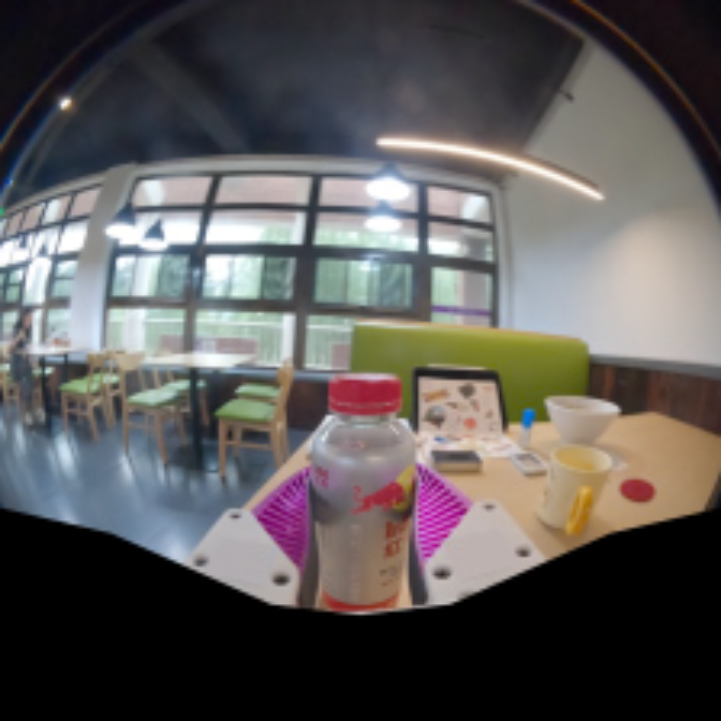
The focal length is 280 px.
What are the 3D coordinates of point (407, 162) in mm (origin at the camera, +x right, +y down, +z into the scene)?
(544, -2379, 2763)

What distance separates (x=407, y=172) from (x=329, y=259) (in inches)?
57.49

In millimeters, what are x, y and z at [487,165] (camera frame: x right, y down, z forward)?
(1518, -2340, 2532)

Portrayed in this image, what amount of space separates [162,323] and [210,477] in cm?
201.3

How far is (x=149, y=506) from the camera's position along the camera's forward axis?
1089 millimetres

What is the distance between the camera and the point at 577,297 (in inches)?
61.83

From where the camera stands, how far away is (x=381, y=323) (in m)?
1.261

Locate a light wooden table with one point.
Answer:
(661, 452)

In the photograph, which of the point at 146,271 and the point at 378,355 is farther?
the point at 146,271

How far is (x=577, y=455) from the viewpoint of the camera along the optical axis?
26.6 cm

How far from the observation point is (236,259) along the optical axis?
278.9 cm

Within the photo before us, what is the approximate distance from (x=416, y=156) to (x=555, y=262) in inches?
79.53

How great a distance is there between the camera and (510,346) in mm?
1213

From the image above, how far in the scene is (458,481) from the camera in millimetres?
378

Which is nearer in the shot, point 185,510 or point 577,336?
point 185,510

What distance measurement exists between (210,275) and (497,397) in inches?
122.48

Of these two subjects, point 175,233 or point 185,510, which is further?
point 175,233

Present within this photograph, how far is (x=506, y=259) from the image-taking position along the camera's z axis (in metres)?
2.826
